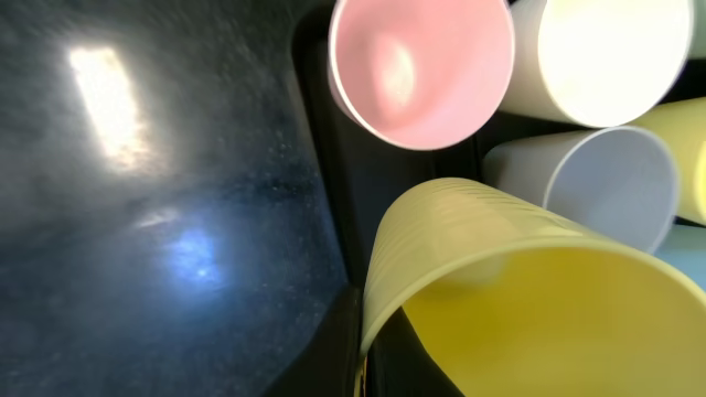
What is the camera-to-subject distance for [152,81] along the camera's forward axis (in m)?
0.20

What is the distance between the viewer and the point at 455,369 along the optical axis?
125mm

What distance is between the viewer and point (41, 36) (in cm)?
18.5

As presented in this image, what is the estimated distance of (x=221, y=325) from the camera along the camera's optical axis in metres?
0.24

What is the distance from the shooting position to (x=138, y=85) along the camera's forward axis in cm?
19.9

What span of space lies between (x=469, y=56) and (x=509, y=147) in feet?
0.25

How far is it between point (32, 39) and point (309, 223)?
0.587ft

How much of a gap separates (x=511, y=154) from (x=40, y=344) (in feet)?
0.98

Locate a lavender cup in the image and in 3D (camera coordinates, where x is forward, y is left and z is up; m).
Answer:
[612,182], at (0.197, -0.149, 0.009)

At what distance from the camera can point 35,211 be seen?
0.20 m

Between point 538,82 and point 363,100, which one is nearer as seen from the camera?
point 538,82

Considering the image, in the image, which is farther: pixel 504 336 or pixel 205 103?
pixel 205 103

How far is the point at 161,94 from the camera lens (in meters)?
0.20

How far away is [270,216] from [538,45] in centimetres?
17.2

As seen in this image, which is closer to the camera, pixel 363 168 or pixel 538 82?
pixel 538 82

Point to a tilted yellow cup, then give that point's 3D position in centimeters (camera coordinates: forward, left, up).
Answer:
(519, 298), at (13.4, -6.6, -3.7)

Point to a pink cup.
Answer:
(423, 66)

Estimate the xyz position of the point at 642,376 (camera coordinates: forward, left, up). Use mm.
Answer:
(102, -85, -51)

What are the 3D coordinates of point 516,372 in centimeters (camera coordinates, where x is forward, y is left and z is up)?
(12.3, -6.0, -6.0)

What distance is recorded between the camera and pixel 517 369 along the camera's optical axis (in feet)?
0.41
